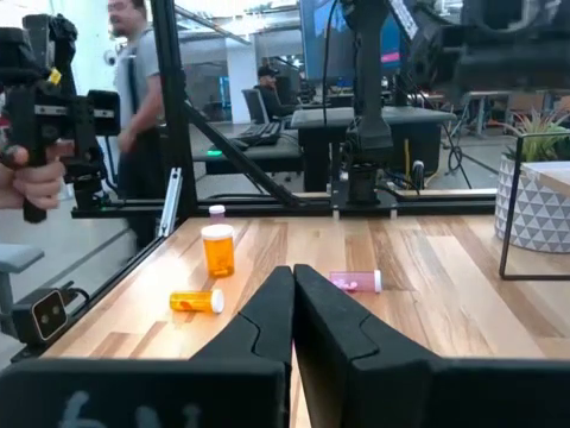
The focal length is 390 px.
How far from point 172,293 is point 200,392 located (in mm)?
460

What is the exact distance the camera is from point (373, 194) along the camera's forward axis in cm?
76.7

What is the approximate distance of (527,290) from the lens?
0.479 metres

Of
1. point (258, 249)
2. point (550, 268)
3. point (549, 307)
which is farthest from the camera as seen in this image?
point (258, 249)

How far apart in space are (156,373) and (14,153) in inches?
16.58

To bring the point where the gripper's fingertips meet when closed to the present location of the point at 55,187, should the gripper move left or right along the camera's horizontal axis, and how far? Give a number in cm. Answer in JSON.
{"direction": "left", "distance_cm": 25.2}

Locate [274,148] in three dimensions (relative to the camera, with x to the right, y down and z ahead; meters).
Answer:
(-0.035, -0.218, 1.280)

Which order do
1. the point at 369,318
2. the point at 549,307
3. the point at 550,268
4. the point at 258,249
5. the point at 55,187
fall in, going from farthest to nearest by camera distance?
the point at 258,249 → the point at 550,268 → the point at 549,307 → the point at 55,187 → the point at 369,318

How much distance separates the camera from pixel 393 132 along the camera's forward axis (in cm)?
117.8

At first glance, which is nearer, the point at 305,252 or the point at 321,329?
the point at 321,329

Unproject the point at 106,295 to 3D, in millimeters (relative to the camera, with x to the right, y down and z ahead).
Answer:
(-243, 111, 508)

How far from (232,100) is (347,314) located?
384.1 centimetres

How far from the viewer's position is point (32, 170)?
0.381 meters

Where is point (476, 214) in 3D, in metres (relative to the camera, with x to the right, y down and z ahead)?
(0.356, 0.001, 0.744)

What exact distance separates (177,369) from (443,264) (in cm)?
57.3

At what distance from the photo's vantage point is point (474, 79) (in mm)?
447

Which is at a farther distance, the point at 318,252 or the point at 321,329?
the point at 318,252

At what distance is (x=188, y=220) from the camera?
0.810m

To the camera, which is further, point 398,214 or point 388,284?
point 398,214

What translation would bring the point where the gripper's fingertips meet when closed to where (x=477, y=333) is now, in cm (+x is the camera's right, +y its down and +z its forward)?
(19.2, 10.3, 29.5)

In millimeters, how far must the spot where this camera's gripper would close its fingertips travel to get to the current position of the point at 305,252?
511

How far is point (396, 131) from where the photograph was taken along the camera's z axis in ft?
3.857

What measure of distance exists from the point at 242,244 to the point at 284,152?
0.610 m

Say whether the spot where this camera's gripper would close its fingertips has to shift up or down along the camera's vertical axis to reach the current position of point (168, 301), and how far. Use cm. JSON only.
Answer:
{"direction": "down", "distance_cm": 9.4}

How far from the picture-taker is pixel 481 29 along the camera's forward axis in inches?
16.89

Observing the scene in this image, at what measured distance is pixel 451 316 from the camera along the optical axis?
1.422ft

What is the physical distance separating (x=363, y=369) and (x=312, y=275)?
0.042 meters
